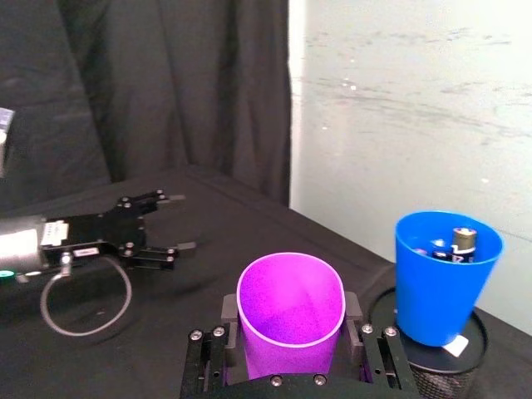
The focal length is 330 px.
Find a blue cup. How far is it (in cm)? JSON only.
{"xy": [438, 291], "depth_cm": 20.2}
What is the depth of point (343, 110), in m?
0.832
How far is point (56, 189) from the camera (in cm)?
72.5
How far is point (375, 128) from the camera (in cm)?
77.5
